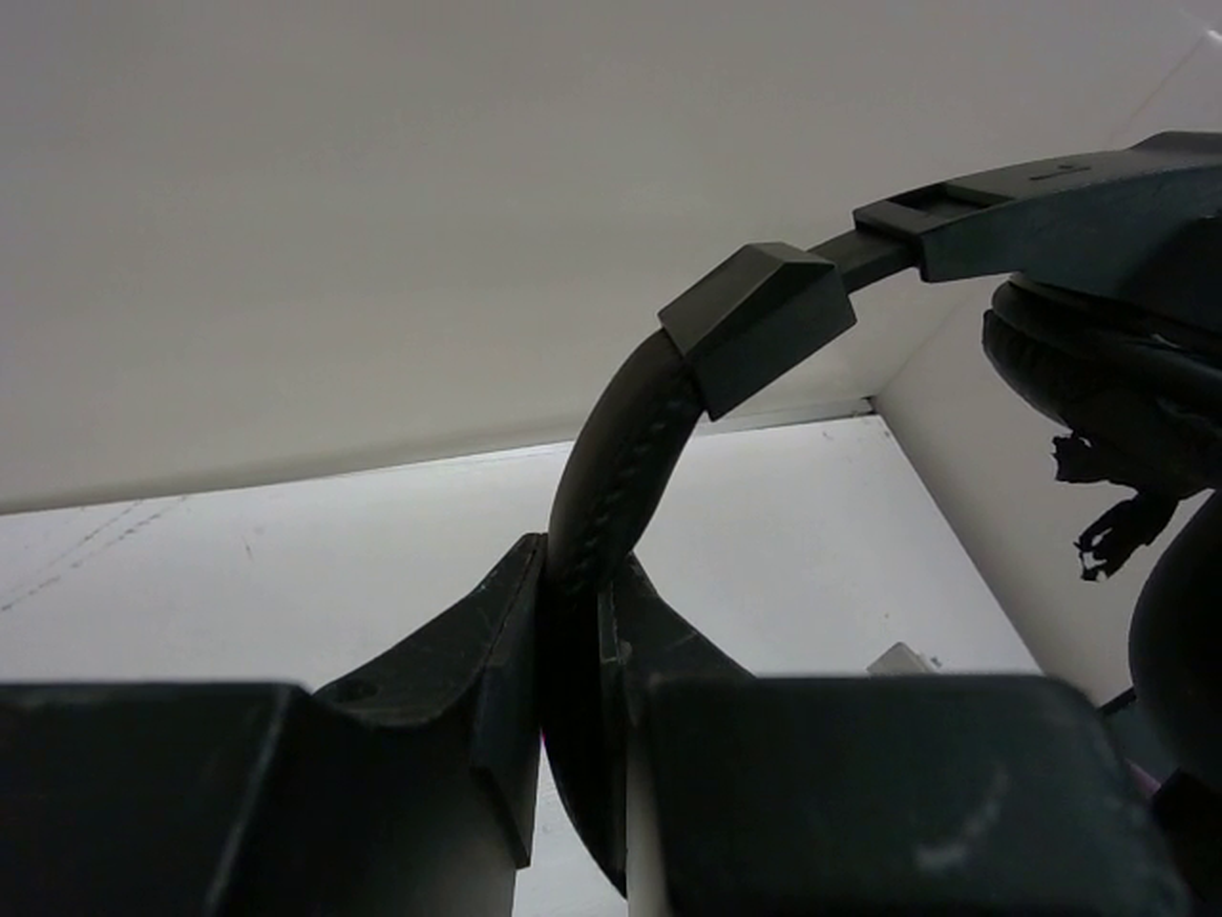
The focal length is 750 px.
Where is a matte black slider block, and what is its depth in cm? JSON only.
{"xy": [770, 304], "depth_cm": 9.6}
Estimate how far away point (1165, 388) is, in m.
0.106
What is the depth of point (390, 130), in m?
0.459
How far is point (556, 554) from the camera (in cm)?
11.3
